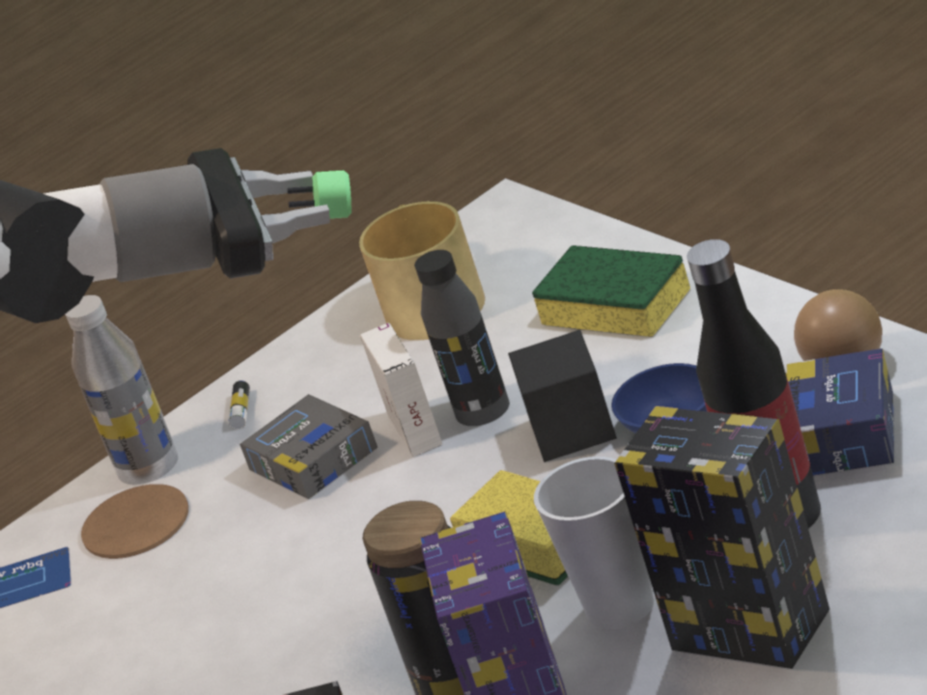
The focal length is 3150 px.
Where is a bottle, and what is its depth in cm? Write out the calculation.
Pixel: (460, 342)
Edge pixels: (432, 346), (485, 328)
Span in pixels = √((485 - 432)² + (346 - 328)²) = 56 px
Real span ≈ 4.3 cm
Depth = focal length × real span / span in pixels = 3150 × 4.3 / 56 = 241.9 cm
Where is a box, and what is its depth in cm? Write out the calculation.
Pixel: (723, 535)
Edge pixels: (687, 409), (756, 662)
Span in pixels = √((756 - 687)² + (662 - 409)²) = 262 px
Real span ≈ 18.1 cm
Depth = focal length × real span / span in pixels = 3150 × 18.1 / 262 = 217.6 cm
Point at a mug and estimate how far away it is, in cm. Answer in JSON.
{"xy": [399, 254], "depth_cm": 263.0}
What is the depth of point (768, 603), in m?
2.095
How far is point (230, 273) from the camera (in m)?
2.142
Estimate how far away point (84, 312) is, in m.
2.454
